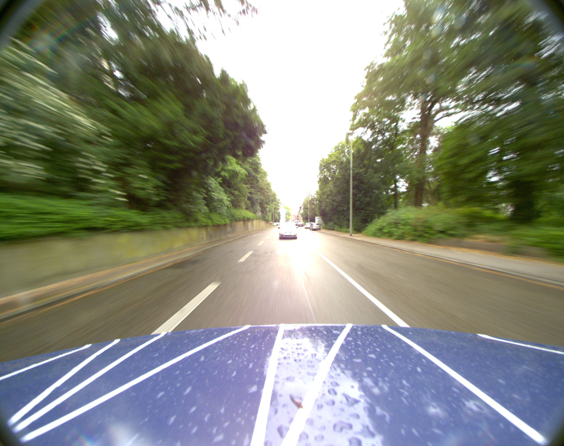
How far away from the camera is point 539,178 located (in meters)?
7.56

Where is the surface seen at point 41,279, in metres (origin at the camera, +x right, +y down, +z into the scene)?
(-6.14, 1.38, 5.03)

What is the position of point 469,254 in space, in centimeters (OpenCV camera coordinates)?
(805, 125, 853)

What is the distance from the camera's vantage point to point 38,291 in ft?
16.2

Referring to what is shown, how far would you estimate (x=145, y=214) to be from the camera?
978 centimetres

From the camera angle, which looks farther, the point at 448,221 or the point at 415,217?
the point at 415,217

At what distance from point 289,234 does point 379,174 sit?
437 inches

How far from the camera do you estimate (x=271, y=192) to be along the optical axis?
46.0m

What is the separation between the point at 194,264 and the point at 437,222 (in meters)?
12.7

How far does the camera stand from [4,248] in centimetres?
445

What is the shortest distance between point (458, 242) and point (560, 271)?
3961mm

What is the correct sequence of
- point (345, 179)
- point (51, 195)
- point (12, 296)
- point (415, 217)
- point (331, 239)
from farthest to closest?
point (345, 179) > point (331, 239) > point (415, 217) > point (51, 195) > point (12, 296)

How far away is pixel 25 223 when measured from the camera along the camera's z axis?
190 inches

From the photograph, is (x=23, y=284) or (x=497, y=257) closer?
(x=23, y=284)

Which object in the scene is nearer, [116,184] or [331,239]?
[116,184]

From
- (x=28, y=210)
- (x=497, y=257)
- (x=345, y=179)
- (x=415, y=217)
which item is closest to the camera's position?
(x=28, y=210)

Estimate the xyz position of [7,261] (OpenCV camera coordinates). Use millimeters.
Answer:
(-6176, 805, 4443)

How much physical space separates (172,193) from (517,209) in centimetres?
1640

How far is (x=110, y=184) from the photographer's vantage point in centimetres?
715

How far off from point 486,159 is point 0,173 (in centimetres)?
1456

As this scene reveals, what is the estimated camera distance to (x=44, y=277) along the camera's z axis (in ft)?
16.7

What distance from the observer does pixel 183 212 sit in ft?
42.5

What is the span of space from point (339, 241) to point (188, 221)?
1213 cm
